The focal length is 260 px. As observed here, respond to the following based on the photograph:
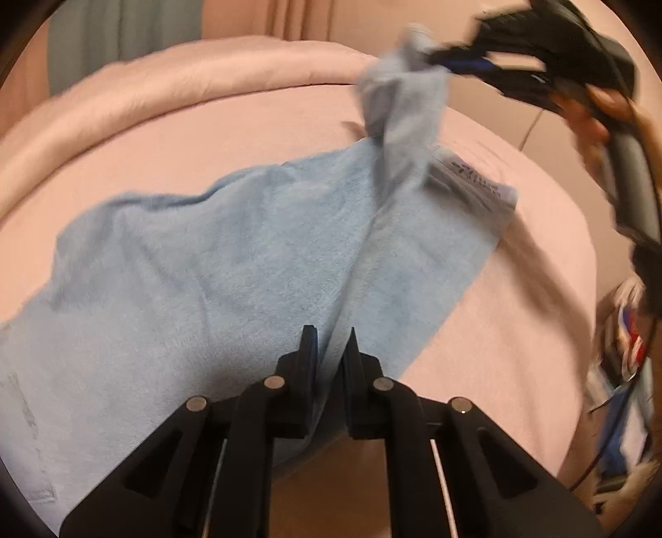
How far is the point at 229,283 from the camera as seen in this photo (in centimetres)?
11.9

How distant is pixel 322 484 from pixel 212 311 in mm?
90

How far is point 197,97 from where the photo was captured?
13.04 inches

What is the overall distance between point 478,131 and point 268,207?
1.598 ft

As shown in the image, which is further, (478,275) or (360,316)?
(478,275)

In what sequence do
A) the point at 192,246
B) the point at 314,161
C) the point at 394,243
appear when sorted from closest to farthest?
the point at 192,246 → the point at 394,243 → the point at 314,161

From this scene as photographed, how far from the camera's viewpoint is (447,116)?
0.423 metres

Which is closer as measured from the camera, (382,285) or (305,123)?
(382,285)

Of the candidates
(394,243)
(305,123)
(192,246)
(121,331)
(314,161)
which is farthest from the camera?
(305,123)

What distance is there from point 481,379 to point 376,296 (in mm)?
73

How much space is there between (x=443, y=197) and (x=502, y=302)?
0.329 feet

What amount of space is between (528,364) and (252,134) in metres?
0.317

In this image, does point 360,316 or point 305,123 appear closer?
point 360,316

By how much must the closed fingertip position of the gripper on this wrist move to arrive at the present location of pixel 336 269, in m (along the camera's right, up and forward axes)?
(0.003, 0.035, 0.002)

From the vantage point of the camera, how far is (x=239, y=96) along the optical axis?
354 mm

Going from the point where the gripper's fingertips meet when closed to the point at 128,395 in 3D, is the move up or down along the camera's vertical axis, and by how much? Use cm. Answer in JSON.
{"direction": "down", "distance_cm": 1.9}

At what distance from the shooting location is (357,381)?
76 mm

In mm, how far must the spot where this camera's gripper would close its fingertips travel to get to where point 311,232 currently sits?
60

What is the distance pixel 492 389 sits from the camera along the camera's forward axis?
0.342 feet

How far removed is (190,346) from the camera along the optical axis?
0.096 m

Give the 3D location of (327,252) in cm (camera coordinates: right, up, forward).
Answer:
(-0.2, 1.0, 13.9)

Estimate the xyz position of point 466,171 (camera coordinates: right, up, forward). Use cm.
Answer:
(14.9, 10.9, 23.8)

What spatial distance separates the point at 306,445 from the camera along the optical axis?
0.084 meters

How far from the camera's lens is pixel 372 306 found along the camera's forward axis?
12.3 cm

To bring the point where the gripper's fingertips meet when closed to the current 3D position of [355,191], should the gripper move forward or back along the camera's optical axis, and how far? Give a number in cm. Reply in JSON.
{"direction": "forward", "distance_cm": 4.7}

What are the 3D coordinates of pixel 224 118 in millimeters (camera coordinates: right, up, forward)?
(-139, 199, 271)

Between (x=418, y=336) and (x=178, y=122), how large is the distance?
1.235ft
